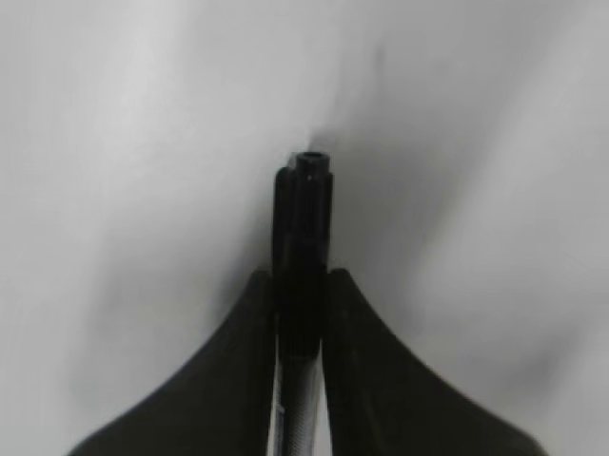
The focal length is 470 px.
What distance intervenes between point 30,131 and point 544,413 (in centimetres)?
16.2

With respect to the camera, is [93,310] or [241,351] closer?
[241,351]

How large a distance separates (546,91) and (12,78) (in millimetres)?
118

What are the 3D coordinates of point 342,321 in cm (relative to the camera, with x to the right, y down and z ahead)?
(0.7, 2.2, 9.2)

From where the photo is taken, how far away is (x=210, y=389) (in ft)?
0.229

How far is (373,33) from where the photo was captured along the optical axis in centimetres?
10.0

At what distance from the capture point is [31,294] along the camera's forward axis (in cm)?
12.2

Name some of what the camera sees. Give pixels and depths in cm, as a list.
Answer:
- pen (303, 229): 10.7 cm

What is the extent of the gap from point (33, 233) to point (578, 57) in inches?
5.26

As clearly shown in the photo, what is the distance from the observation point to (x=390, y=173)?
114mm

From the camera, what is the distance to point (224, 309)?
0.126 m

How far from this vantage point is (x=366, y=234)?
0.120 metres

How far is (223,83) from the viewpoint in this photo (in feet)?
0.338

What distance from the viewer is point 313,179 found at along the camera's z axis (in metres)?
0.103

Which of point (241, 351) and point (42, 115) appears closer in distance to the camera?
point (241, 351)

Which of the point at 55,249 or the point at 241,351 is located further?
the point at 55,249

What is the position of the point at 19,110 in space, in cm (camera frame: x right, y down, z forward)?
(-6.3, -2.2, 10.4)

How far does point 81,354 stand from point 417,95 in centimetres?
11.2
